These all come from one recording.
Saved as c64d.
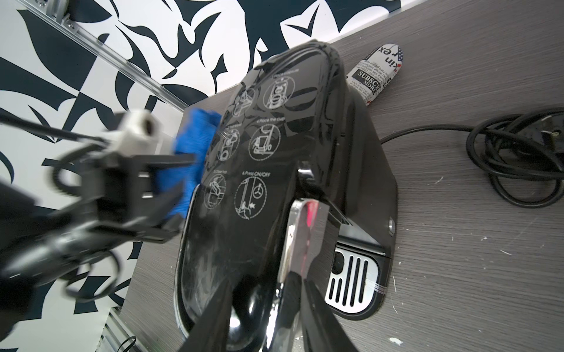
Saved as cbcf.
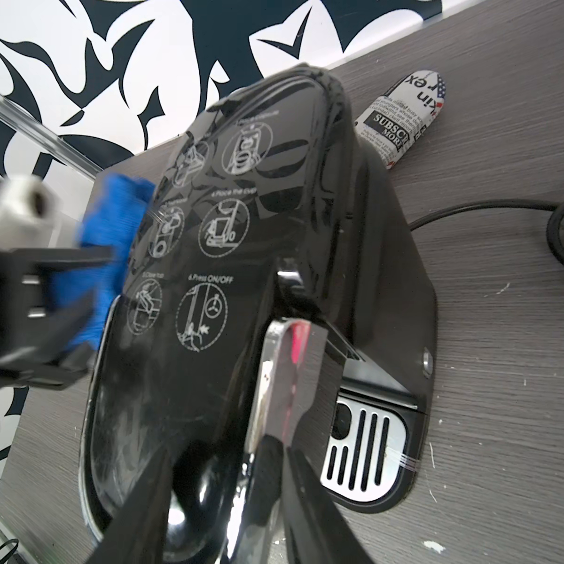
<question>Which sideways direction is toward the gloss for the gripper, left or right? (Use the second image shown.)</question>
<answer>Left</answer>
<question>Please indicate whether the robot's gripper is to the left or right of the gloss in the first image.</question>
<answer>Right</answer>
